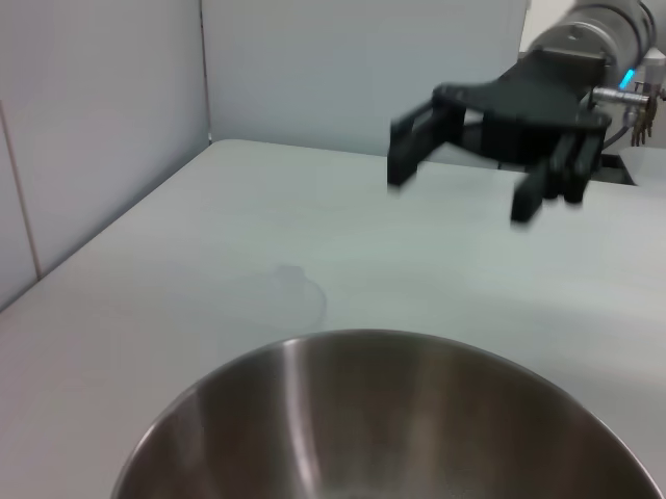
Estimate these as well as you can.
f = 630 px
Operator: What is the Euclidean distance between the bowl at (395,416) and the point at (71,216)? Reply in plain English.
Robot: Taking depth into account, the bowl at (395,416) and the point at (71,216) are 38 centimeters apart.
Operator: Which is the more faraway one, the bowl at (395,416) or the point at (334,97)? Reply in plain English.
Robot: Of the bowl at (395,416) and the point at (334,97), the one with the larger depth is the point at (334,97).
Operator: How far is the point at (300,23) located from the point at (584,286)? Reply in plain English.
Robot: The point at (300,23) and the point at (584,286) sit about 46 centimeters from each other.
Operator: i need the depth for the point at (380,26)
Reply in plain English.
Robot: The image puts the point at (380,26) at a depth of 75 centimeters.
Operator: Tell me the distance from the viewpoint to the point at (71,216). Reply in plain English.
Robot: From the lens, the point at (71,216) is about 59 centimeters away.
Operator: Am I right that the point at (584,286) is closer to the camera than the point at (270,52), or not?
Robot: yep
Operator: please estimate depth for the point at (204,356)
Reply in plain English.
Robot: The point at (204,356) sits 47 centimeters from the camera.
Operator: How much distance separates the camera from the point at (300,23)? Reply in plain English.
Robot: Seen from the camera, the point at (300,23) lies at a depth of 77 centimeters.
